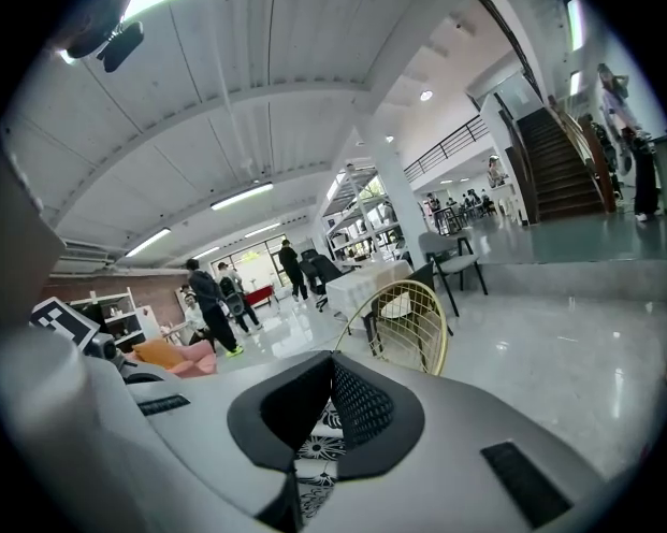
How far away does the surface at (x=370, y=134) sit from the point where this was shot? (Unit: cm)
180.1 cm.

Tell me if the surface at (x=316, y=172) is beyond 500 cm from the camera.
No.

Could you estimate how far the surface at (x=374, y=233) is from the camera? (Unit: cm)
192.0 cm.

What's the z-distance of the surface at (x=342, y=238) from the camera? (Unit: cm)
303.0 cm.

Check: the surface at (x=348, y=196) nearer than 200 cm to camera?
No.

